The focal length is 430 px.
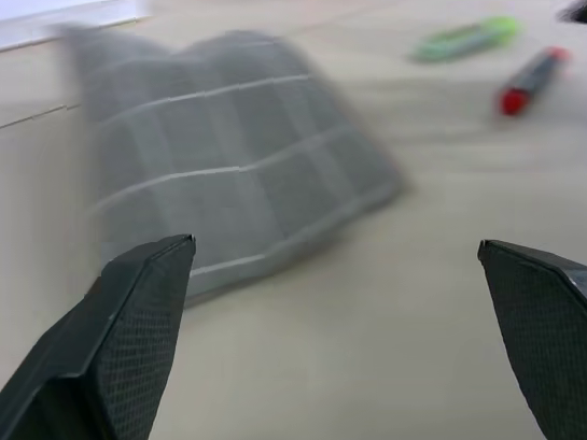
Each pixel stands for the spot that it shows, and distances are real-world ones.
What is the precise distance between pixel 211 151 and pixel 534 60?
0.298 meters

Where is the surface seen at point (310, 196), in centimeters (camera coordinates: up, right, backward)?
(1.1, 0.8, -19.4)

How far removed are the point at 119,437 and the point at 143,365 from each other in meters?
0.011

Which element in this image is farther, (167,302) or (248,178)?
(248,178)

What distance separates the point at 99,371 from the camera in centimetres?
5.8

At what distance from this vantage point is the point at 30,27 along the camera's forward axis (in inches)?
14.36

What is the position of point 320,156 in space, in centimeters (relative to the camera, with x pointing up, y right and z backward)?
(3.1, 1.3, -21.1)

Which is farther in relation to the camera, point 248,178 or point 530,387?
point 248,178

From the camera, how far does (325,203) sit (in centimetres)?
19.4

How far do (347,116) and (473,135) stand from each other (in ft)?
0.272

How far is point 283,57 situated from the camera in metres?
0.257

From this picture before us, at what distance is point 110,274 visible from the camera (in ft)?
0.242

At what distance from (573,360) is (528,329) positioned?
0.013 metres

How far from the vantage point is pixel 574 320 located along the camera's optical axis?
0.066 m

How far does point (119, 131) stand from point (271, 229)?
0.086 meters

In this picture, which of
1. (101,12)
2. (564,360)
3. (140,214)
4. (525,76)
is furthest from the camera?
(101,12)

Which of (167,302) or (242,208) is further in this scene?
(242,208)

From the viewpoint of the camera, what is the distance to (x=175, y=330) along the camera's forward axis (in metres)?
0.086

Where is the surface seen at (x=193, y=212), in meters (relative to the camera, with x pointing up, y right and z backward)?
(0.003, -0.041, -0.176)

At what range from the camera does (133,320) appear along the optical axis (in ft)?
0.220

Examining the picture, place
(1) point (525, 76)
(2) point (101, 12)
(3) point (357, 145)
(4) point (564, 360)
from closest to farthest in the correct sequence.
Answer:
(4) point (564, 360)
(3) point (357, 145)
(1) point (525, 76)
(2) point (101, 12)

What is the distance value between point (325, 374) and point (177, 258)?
0.248 feet

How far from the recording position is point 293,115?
223 mm
